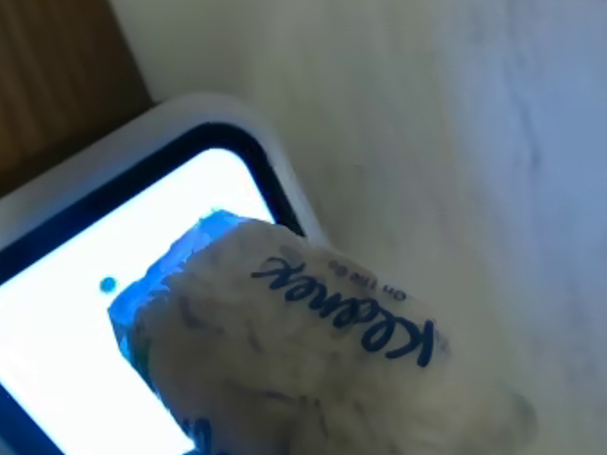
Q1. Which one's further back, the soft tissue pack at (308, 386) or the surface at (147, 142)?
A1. the surface at (147, 142)

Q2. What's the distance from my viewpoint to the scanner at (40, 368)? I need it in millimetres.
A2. 119 mm

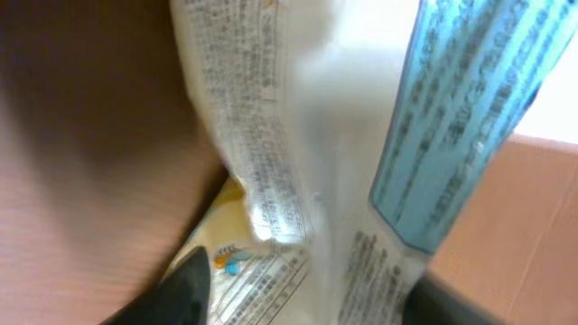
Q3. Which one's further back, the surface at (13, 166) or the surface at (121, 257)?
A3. the surface at (121, 257)

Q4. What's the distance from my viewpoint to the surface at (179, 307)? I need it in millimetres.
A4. 69 mm

